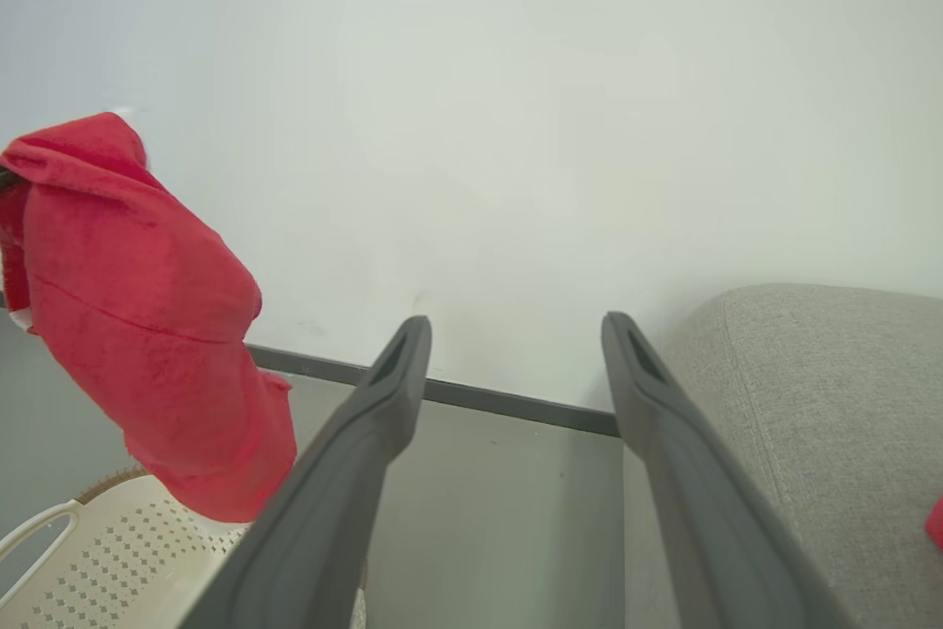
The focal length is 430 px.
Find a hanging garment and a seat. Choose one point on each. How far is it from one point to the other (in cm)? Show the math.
Hanging garment: pixel (145, 324), depth ≈ 21.5 cm
Seat: pixel (852, 366), depth ≈ 25.1 cm
Difference across the image ≈ 38.8 cm
Depth difference = 25.1 - 21.5 = 3.6 cm
Distance = sqrt(difference across the image^2 + depth difference^2) = sqrt(38.8^2 + 3.6^2) = 39.0 cm
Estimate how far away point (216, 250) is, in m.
0.23
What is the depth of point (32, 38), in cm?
43.8
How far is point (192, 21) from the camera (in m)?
0.39
